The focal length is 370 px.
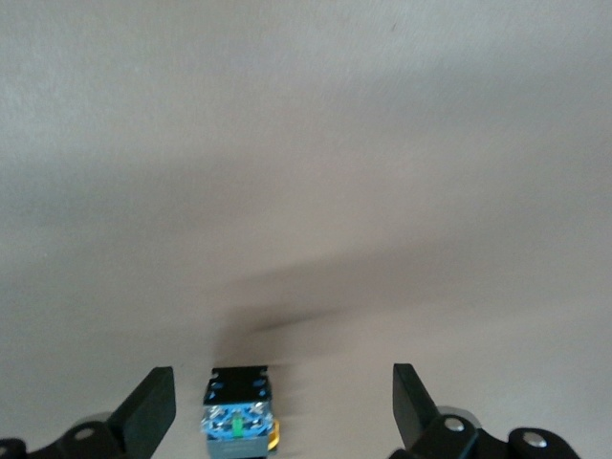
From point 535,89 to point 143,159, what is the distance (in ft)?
0.612

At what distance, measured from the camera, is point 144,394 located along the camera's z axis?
12.6 cm

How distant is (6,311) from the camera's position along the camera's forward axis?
18.3 centimetres

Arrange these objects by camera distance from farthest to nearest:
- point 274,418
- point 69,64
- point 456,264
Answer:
point 274,418, point 456,264, point 69,64

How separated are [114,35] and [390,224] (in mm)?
149

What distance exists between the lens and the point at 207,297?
19.4 cm

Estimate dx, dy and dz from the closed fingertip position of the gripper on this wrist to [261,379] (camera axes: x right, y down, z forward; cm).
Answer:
(-1.6, 1.8, 4.0)

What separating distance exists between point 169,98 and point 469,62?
135 millimetres

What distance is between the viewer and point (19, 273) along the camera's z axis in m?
0.177

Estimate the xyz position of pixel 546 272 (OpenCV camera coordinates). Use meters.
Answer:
(0.138, 0.022, 0.214)

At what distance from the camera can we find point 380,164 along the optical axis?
0.180 metres

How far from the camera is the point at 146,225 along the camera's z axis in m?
0.176

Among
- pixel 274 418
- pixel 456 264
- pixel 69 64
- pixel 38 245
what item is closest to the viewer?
pixel 69 64

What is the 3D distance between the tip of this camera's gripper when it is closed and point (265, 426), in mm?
51

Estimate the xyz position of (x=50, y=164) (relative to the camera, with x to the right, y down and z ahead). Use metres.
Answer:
(-0.114, -0.030, 0.162)

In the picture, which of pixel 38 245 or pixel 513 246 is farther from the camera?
pixel 513 246

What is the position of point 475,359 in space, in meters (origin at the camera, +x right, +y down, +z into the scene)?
(0.105, 0.079, 0.231)

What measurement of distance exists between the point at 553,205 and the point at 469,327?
8.3cm

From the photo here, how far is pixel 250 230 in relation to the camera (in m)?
0.184

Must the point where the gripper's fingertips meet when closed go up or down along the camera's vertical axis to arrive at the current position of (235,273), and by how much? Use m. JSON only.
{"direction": "up", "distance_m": 0.042}

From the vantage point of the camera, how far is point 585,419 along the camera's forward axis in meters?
0.263

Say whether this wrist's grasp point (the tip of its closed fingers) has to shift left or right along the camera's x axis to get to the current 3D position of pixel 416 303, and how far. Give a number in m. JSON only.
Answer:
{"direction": "right", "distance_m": 0.071}

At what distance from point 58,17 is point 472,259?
22.2cm

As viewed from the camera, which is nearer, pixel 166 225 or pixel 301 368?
pixel 166 225

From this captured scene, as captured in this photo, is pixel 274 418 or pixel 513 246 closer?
pixel 513 246

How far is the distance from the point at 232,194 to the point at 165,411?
96 mm

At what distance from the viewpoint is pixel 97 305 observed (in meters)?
0.188
